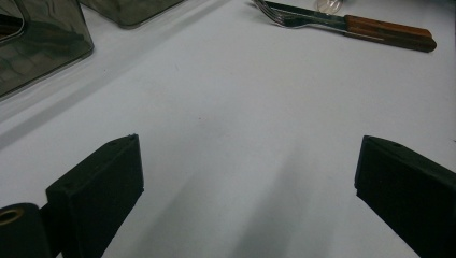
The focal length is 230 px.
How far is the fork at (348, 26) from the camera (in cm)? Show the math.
True size ≈ 18.3 cm
Edge pixels: (262, 11), (433, 41)
Size in pixels = sqrt((433 - 262)^2 + (41 - 11)^2) = 174 px
Depth = focal length * true size / size in pixels = 230 * 18.3 / 174 = 24.2 cm
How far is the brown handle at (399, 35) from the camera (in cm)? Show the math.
True size ≈ 9.3 cm
Edge pixels: (348, 26), (435, 42)
Size in pixels = sqrt((435 - 348)^2 + (42 - 26)^2) = 88 px
Depth = focal length * true size / size in pixels = 230 * 9.3 / 88 = 24.3 cm
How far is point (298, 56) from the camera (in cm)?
20.7
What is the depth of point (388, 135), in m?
0.17
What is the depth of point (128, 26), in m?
0.19
